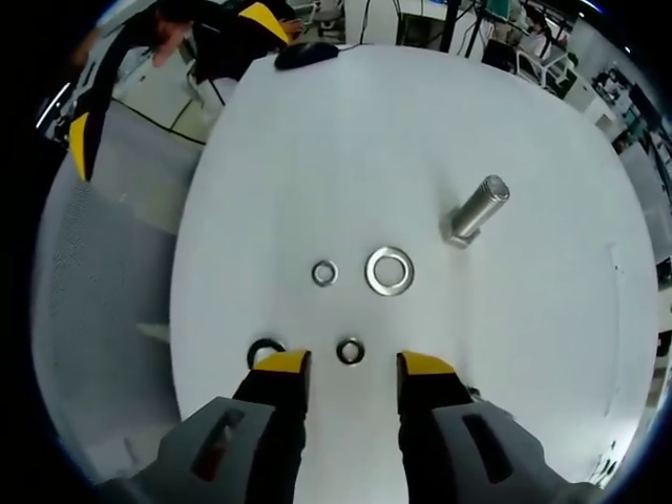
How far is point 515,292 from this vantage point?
5.81 inches

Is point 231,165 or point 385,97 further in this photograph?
point 385,97

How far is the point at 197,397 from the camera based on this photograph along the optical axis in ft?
0.433

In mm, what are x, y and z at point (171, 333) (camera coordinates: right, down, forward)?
(-156, 70, 149)

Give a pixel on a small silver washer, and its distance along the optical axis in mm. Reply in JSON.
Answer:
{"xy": [349, 351], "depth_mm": 143}

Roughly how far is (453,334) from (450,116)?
24.3cm

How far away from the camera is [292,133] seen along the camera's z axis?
204 millimetres

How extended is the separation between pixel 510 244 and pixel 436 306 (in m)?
0.097

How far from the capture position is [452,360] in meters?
0.137

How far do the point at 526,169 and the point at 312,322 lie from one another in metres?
0.287

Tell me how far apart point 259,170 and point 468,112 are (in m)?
0.266

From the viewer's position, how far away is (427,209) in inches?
6.76

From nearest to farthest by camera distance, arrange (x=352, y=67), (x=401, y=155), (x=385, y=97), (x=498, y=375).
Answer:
(x=498, y=375) → (x=401, y=155) → (x=385, y=97) → (x=352, y=67)

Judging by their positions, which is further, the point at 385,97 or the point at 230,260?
the point at 385,97

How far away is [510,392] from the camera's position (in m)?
0.122

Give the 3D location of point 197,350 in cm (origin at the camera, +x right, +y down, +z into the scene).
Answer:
(-12.2, 7.8, 14.5)

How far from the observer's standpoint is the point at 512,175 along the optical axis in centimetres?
18.2

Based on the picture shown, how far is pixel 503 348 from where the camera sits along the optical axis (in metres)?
0.135
